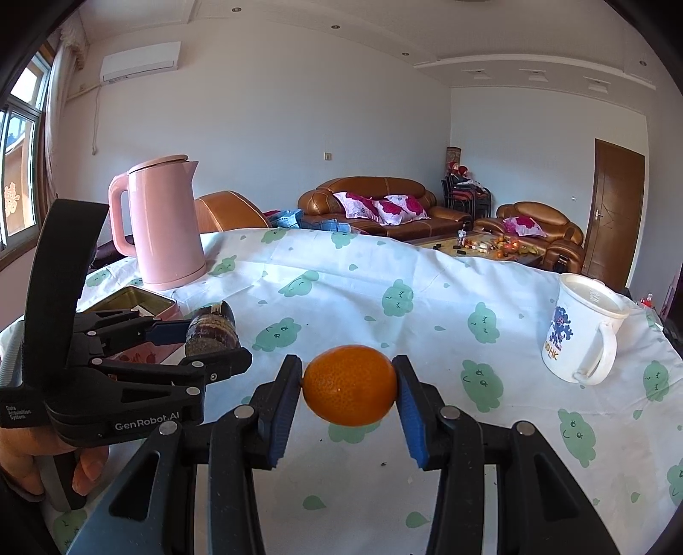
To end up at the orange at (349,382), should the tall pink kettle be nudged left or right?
right
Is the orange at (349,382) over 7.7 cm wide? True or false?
False.
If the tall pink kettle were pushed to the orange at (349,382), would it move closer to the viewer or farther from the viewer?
closer
